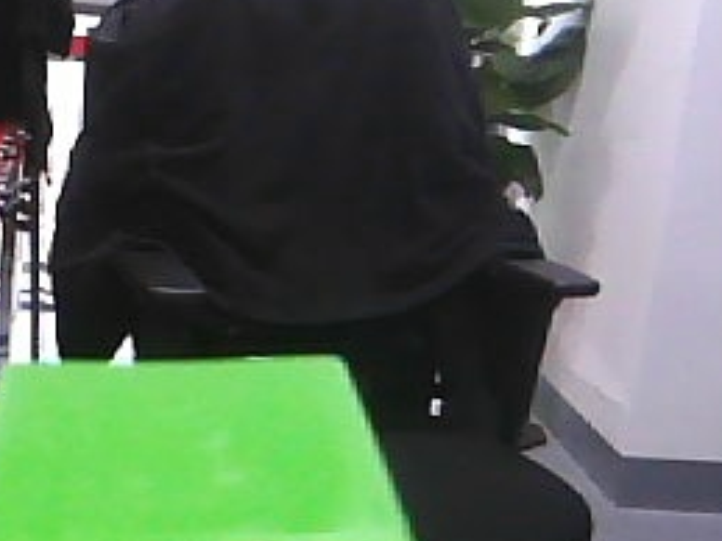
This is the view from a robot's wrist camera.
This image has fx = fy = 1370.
How far away from the viewer does the green block at (174,506) sit? [meters] Format: JSON -> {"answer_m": 0.087}
Guess how far pixel (210,525) is from the lens. [meters] Format: JSON -> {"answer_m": 0.085}
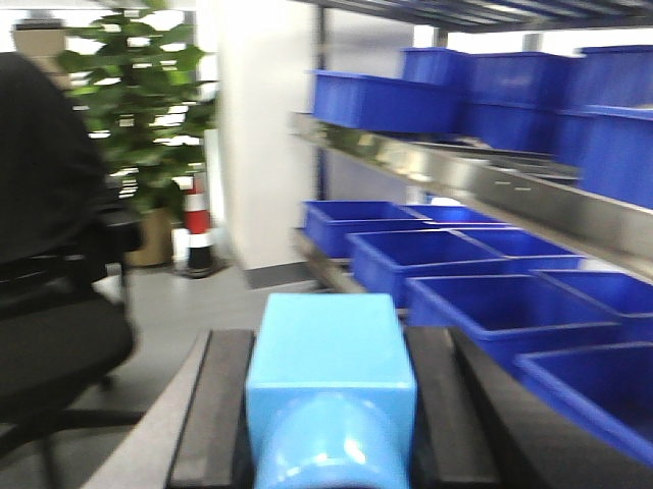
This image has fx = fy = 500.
How far away from the viewer does pixel (583,388) sit? [meters] Format: JSON -> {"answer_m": 1.212}
Guess how far the light blue block at (333,371) is from the lens. [meters] Format: JSON -> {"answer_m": 0.090}
